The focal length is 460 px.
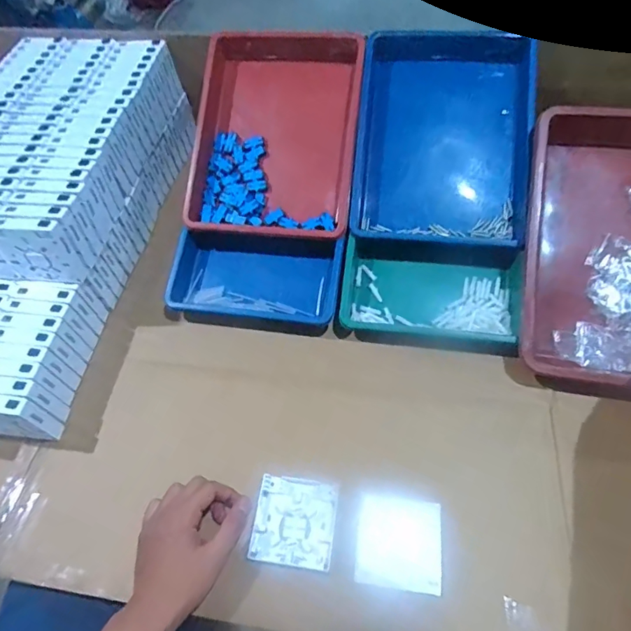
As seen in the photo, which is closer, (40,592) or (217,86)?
(40,592)

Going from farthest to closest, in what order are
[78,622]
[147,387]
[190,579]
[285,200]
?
1. [285,200]
2. [147,387]
3. [78,622]
4. [190,579]

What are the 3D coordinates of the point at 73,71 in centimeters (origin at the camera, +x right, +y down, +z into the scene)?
(-37.0, -37.3, 69.6)

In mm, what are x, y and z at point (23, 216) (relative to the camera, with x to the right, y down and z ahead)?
(-354, -120, 552)

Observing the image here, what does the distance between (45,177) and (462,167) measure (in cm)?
57.9

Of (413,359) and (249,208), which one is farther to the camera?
(249,208)

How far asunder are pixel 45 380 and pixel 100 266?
0.560 feet

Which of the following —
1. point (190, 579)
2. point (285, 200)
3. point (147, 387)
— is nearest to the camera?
point (190, 579)

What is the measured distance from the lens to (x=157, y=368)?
24.27 inches

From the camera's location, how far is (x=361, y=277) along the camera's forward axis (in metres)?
0.647

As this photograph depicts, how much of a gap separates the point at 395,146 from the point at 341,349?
31.0 cm

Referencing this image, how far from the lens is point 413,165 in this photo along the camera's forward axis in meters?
0.678

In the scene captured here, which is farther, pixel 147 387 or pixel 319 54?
pixel 319 54

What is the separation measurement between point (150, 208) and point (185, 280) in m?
0.166

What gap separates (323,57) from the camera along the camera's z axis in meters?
0.694

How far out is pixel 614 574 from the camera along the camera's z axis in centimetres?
46.1

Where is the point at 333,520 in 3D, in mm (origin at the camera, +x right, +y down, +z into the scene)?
(19, 223, 496)

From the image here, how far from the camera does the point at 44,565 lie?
1.624 ft

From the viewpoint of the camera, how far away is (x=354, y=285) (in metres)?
0.634

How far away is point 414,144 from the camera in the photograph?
0.678 metres

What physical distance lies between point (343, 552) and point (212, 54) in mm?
710

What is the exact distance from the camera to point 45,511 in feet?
1.728

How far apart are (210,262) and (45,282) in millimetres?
216
